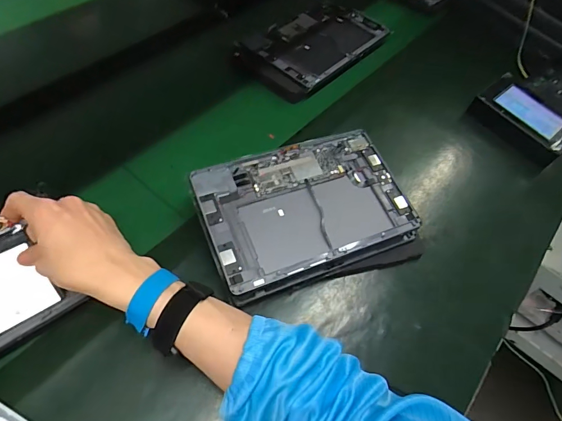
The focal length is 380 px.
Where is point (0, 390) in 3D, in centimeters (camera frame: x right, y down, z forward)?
(-26.6, 17.2, 37.4)

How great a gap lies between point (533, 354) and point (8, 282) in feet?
2.627

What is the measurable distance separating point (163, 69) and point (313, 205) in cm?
45.6

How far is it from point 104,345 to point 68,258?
118 millimetres

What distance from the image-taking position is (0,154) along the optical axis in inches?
21.78

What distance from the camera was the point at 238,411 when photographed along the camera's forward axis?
32.2 centimetres

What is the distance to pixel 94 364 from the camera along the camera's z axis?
0.395m

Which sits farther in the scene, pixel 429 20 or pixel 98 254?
pixel 429 20

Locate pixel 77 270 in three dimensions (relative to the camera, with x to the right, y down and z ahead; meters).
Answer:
(-0.176, 0.052, 0.336)

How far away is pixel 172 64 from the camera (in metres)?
0.741

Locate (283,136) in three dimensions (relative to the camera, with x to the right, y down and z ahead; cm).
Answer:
(0.5, -11.7, 59.6)

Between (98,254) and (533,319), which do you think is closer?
(98,254)

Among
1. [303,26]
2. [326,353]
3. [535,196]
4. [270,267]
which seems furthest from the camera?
[303,26]

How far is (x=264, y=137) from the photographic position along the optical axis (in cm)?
59.8

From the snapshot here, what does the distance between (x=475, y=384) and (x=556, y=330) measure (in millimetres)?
328

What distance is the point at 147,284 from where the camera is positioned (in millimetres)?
331

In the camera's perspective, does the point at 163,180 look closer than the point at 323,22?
Yes

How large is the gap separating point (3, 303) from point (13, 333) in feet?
0.102

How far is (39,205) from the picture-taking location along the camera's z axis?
350mm

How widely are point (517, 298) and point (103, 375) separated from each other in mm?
503

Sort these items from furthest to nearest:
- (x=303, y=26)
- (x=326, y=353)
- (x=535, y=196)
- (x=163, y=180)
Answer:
(x=303, y=26) > (x=535, y=196) > (x=163, y=180) > (x=326, y=353)

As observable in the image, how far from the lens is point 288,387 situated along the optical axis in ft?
1.009

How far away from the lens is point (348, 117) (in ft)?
2.053
